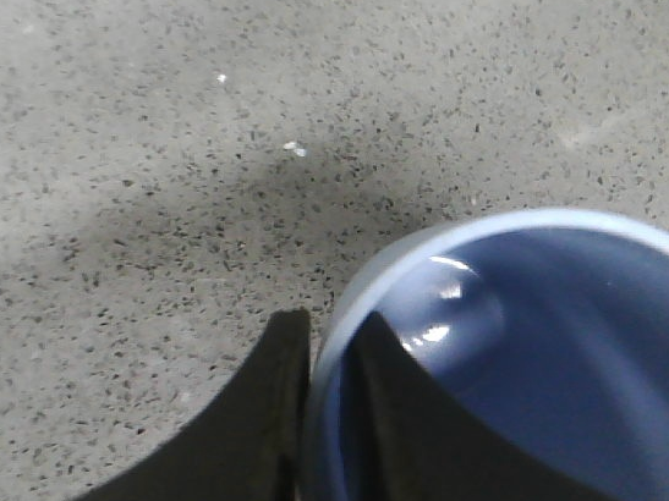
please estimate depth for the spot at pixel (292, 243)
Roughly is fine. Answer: 22 cm.
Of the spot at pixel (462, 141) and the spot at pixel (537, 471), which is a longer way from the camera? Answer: The farther one is the spot at pixel (462, 141).
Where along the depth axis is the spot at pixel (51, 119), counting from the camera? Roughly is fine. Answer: 21 cm.
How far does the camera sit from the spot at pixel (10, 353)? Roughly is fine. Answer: Around 21 cm.
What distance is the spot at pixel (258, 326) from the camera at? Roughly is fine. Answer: It's 22 cm away.
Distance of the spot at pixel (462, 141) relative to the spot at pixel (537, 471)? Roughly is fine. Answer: Approximately 18 cm.
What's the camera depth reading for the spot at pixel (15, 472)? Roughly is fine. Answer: About 21 cm from the camera.
